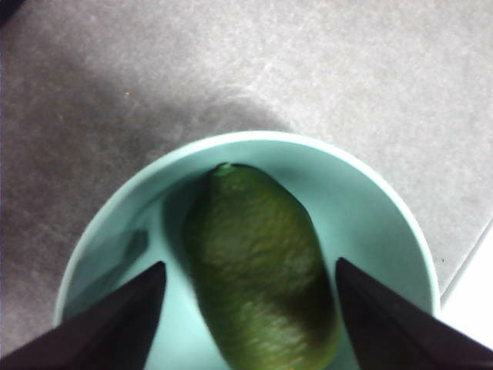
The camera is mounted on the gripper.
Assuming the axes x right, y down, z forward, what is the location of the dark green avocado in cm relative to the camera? (0.2, 2.4, 11.0)
